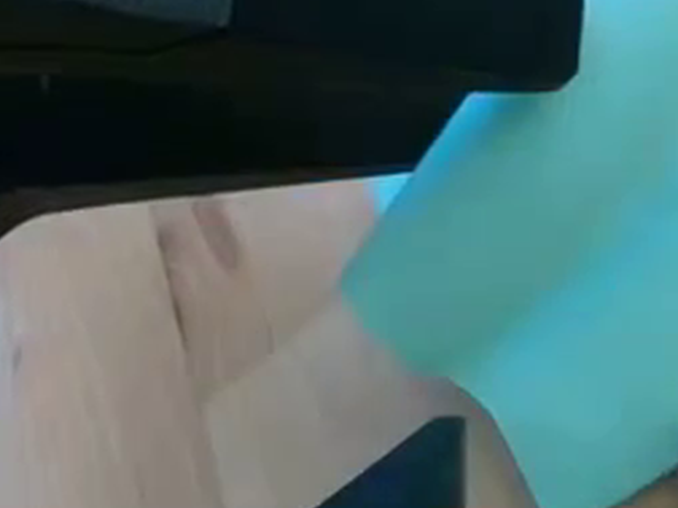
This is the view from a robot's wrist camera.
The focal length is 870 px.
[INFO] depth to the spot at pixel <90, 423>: 14.7 cm.
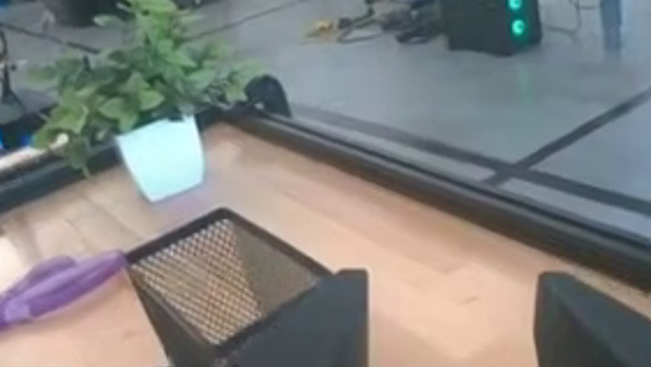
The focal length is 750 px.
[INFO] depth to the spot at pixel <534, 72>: 332.8 cm.
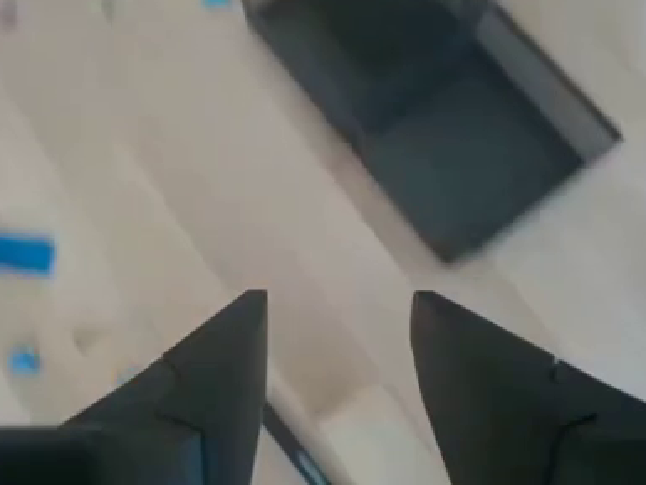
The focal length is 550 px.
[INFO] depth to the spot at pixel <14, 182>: 34.1 cm.
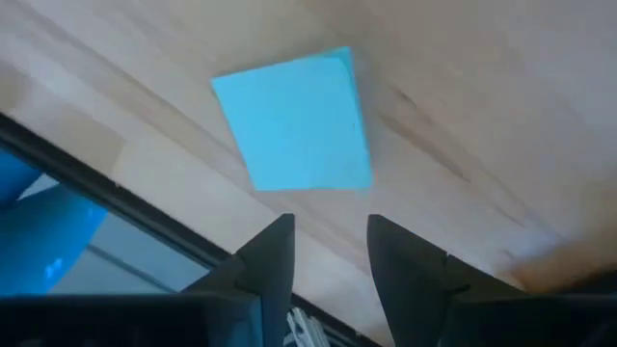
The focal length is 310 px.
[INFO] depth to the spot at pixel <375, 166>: 18.6 cm.
